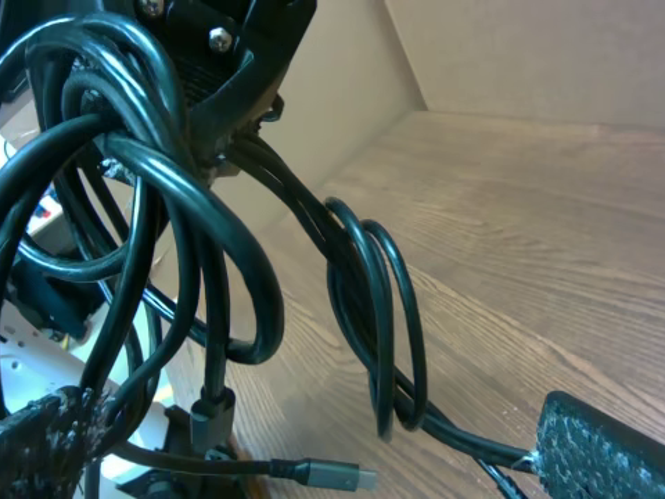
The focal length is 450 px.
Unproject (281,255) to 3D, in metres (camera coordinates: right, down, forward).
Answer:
(-0.104, 0.013, 0.921)

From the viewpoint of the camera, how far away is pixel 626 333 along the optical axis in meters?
0.461

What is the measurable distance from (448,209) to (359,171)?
0.322m

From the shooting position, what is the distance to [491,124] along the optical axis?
0.893m

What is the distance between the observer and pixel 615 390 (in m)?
0.426

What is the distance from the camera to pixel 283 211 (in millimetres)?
1068

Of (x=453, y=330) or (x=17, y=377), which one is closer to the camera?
(x=17, y=377)

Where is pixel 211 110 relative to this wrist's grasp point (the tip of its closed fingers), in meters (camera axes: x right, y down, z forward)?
(-0.027, -0.068, 0.014)

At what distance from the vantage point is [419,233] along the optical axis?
751mm

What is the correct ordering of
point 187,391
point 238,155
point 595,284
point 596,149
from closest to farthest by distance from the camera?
point 238,155
point 595,284
point 596,149
point 187,391

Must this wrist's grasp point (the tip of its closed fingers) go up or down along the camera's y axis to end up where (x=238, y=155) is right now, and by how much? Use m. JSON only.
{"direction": "up", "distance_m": 0.060}

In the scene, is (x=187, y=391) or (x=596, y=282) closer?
(x=596, y=282)

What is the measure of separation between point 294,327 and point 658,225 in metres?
0.514

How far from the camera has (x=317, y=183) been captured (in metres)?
1.087

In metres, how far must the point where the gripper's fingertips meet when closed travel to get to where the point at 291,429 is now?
0.527

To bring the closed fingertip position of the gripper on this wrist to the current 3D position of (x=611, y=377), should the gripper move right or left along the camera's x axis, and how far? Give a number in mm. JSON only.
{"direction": "right", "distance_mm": 271}

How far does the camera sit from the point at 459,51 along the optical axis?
34.54 inches

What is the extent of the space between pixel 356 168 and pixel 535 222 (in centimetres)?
49.7

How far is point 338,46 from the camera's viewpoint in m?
0.990

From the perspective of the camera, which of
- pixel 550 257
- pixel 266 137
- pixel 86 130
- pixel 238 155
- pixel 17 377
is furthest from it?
pixel 266 137

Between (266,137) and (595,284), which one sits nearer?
(595,284)

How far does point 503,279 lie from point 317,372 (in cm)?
28.1

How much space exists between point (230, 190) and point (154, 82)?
92.4cm

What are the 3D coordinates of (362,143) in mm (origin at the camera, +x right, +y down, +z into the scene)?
(73, -261, 1107)

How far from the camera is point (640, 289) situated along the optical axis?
48.7 centimetres

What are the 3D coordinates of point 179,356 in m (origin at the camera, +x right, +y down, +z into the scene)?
(-0.286, 0.201, 0.832)

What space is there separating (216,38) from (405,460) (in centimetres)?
46.0
